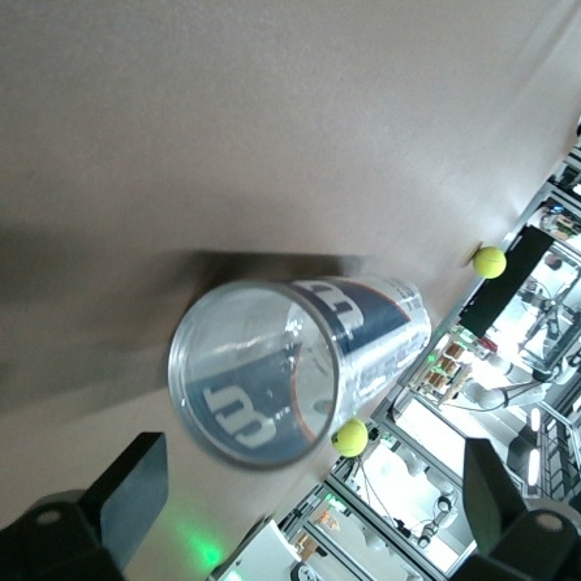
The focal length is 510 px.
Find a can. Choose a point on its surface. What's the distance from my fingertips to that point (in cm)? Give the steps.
Where the fingertips would meet: pixel (316, 464), depth ≈ 16.4 cm
Can: pixel (269, 373), depth ≈ 24.8 cm
Ahead = object depth - fingertip depth = 24.8 - 16.4 = 8.4 cm
Right of the fingertips ≈ -2.8 cm
Down from the fingertips ≈ -1.3 cm
Total distance = sqrt(ahead^2 + right^2 + down^2) = sqrt(8.4^2 + (-2.8)^2 + (-1.3)^2) = 8.9 cm
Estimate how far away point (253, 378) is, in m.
0.242
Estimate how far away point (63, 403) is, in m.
0.176
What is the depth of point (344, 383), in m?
0.205
